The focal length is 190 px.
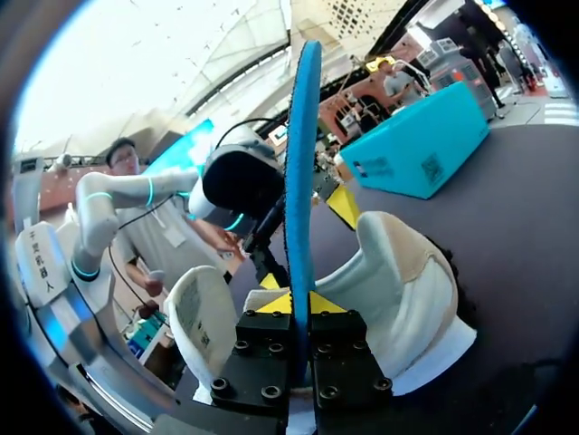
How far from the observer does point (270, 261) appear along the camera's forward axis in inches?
7.78

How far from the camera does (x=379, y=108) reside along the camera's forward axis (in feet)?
18.281

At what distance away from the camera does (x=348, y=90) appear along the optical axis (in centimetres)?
571.1

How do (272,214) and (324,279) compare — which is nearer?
(324,279)

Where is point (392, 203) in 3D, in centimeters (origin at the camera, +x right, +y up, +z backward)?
(18.9, 4.1, -36.8)

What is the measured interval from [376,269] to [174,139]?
652.4 centimetres

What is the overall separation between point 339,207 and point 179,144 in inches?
65.10

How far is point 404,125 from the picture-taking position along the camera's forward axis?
0.799 feet

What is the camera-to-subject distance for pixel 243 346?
61 mm

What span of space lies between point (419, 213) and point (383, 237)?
223 mm

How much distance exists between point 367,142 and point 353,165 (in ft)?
0.623

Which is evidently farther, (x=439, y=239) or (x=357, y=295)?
(x=439, y=239)

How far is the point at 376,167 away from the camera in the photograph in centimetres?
39.8

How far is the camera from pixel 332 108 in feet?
20.538

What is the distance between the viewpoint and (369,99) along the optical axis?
5570mm

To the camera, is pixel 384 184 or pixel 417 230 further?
pixel 384 184

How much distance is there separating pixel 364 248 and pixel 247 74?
6681 mm

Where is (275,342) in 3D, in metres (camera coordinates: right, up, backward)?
(-0.011, -0.050, -0.069)

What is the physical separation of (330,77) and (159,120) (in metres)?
6.043

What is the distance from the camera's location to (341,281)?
0.131m

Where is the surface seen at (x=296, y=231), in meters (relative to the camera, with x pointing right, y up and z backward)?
(-0.003, -0.004, -0.081)

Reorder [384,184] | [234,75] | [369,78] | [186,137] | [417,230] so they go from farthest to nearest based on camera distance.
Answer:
[369,78]
[234,75]
[186,137]
[384,184]
[417,230]

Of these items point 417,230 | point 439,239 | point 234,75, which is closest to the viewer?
point 439,239
